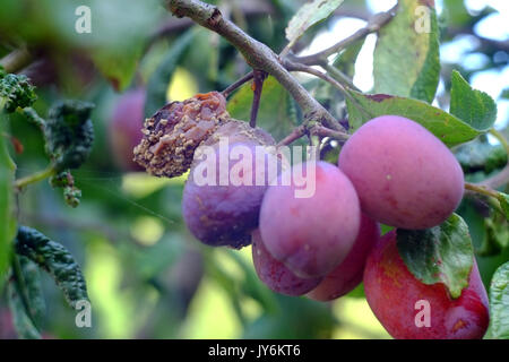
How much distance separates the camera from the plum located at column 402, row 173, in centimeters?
32.3 cm
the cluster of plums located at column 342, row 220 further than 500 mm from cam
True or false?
false
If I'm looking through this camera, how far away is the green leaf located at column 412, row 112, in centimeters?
35.3 cm
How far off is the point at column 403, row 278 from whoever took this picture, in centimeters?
35.2 cm
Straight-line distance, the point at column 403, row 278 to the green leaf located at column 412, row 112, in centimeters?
6.2 cm
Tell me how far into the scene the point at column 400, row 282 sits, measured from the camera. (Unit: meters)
0.351 m
